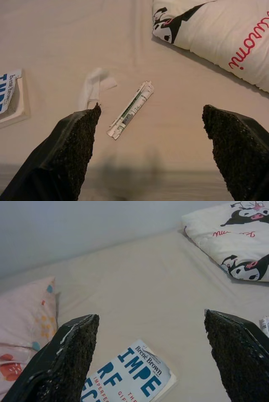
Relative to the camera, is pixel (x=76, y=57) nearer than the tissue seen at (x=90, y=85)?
no
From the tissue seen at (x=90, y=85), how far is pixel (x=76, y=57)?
about 115 millimetres
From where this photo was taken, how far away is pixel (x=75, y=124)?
about 75 millimetres
